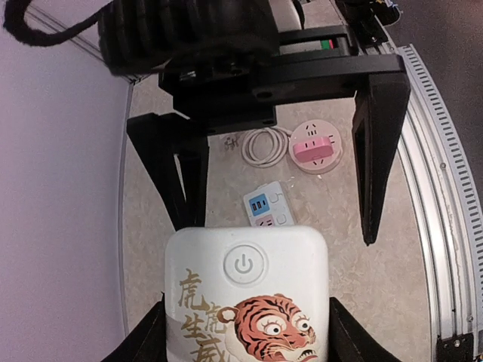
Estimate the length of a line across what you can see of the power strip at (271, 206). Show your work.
True size ≈ 7.7 cm
Edge pixels: (248, 214), (287, 202)
Size in pixels = √((287 − 248)² + (214 − 202)²) = 41 px
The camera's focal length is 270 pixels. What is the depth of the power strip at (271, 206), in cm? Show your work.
Depth = focal length × true size ÷ size in pixels = 270 × 7.7 ÷ 41 = 50.7 cm
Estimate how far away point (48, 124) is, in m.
0.58
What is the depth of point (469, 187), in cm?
34.5
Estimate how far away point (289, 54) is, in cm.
10.3
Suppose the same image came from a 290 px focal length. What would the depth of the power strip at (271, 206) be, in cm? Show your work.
Depth = focal length × true size ÷ size in pixels = 290 × 7.7 ÷ 41 = 54.5 cm
